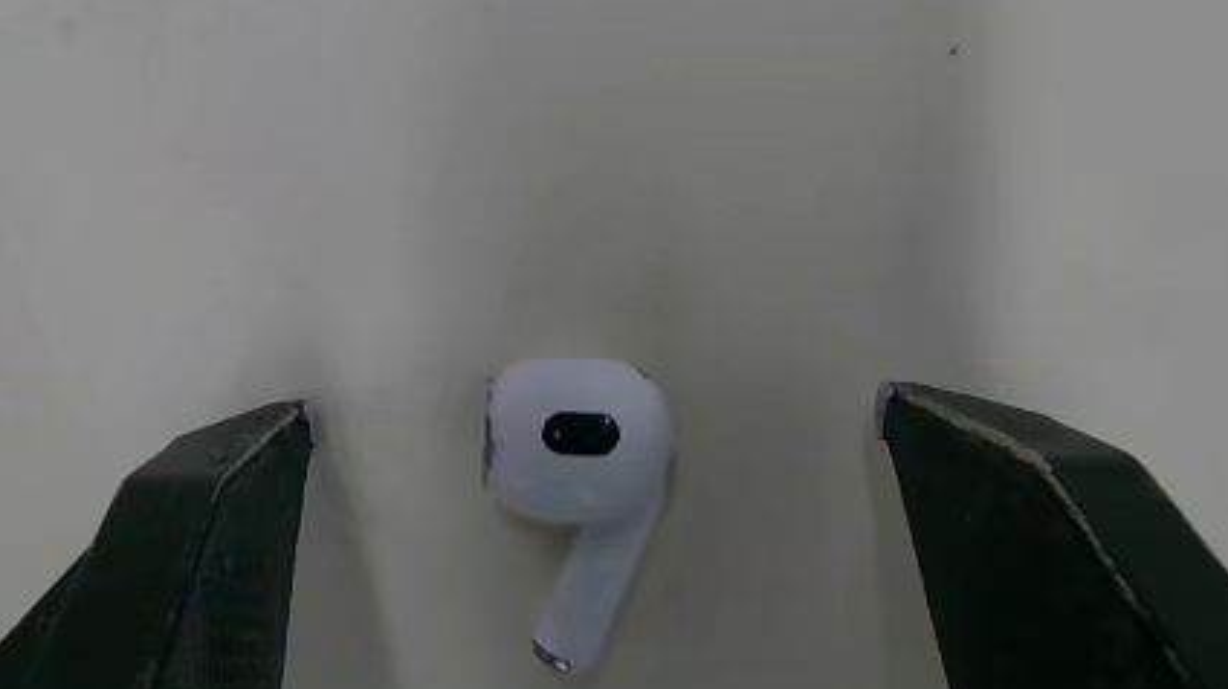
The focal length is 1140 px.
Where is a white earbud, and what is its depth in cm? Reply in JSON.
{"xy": [580, 429], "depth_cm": 10.3}
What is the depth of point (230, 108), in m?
0.101
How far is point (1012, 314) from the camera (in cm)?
10.6
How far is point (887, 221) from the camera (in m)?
0.104
